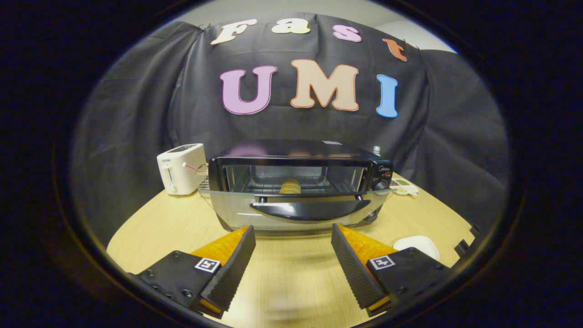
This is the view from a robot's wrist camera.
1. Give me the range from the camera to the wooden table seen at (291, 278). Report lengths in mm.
184 mm
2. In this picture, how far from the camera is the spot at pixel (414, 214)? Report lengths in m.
0.342 m
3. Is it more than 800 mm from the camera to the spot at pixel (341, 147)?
nope
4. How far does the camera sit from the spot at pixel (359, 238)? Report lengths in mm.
108 mm
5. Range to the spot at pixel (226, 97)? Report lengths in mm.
602 mm
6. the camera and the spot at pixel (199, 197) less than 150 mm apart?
nope
